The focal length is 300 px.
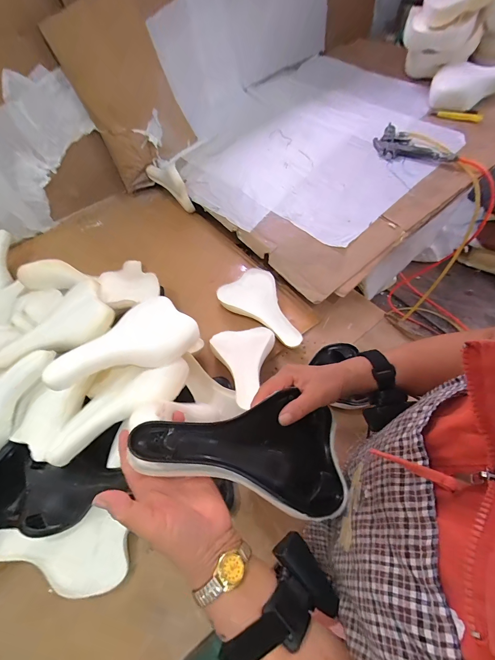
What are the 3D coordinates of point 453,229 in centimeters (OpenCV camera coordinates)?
(96.6, -46.9, 139.8)

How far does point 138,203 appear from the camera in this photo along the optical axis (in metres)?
1.042

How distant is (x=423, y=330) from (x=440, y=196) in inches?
29.83

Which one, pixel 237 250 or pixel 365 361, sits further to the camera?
pixel 237 250

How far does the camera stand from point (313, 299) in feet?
2.316

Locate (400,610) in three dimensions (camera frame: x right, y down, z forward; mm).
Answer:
(99, 181, 192)

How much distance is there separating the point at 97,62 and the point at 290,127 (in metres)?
0.686

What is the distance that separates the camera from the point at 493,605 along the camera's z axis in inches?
5.41

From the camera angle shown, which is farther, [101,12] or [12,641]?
[101,12]

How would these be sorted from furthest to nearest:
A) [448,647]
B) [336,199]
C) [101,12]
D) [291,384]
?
[101,12], [336,199], [291,384], [448,647]

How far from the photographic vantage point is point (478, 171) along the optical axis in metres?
0.788

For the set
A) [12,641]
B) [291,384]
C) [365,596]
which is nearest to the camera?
[365,596]

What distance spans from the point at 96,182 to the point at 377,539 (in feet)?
3.910

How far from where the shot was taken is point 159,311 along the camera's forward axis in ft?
1.749

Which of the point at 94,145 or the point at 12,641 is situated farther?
the point at 94,145

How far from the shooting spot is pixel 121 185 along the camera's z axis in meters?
1.055

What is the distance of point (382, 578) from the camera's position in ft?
0.706

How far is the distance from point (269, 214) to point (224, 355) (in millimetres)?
449

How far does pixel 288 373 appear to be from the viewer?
378mm

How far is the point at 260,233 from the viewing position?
2.602ft

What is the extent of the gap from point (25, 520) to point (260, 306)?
0.582 meters

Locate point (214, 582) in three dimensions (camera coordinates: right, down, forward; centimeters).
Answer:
(-2.8, 21.9, 25.6)

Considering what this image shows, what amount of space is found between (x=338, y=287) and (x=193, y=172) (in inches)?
25.05
